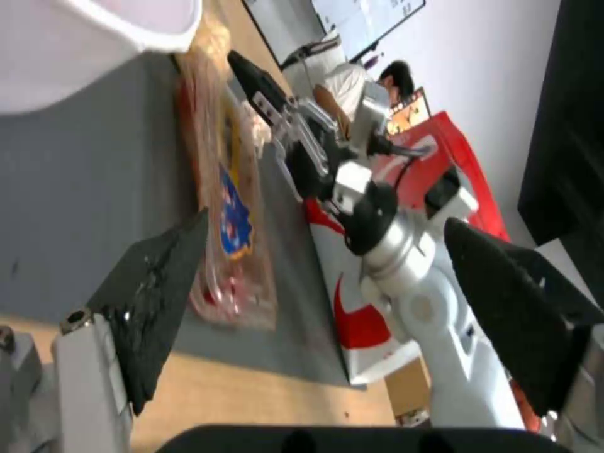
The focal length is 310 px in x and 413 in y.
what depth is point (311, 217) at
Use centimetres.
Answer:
The depth is 57.8 centimetres.
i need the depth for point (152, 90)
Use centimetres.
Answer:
28.1 centimetres or so.
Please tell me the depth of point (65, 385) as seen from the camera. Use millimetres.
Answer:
Close to 62 millimetres.
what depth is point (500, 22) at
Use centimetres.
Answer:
The camera is 325.8 centimetres from point (500, 22).
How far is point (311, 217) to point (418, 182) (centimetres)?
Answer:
Close to 20.5 centimetres.
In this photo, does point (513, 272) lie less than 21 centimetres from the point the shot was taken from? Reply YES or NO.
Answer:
YES
